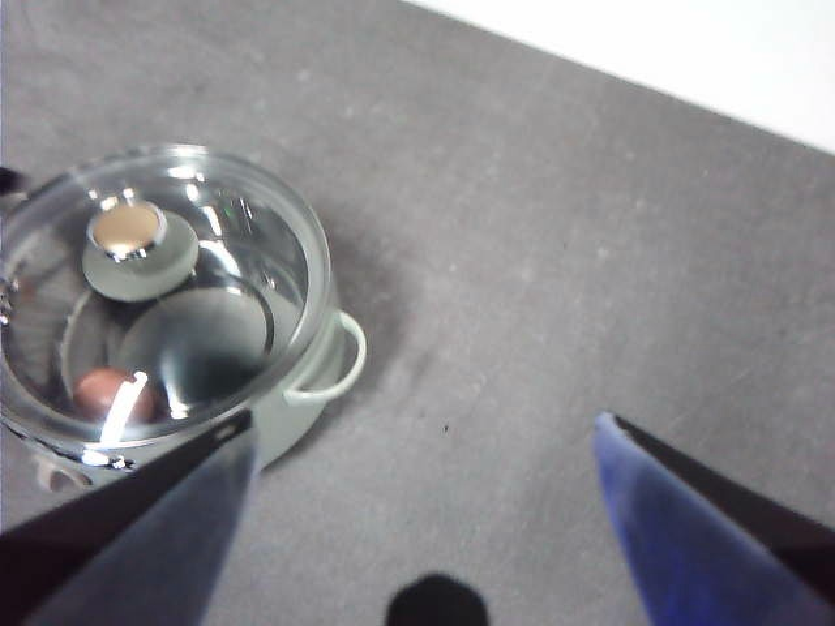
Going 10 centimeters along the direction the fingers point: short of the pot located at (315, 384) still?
yes
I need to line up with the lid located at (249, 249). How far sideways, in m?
0.15 meters left
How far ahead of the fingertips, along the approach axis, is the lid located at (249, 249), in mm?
about 373 millimeters
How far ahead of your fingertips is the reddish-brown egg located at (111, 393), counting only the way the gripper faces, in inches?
about 10 inches
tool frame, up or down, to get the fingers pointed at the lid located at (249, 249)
down
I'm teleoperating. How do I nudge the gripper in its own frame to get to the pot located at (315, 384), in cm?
8 centimeters left / 12 centimeters down / 24 centimeters forward
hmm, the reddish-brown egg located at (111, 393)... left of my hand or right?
left
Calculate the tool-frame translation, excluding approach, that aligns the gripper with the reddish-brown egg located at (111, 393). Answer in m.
0.22 meters left / 0.13 meters down
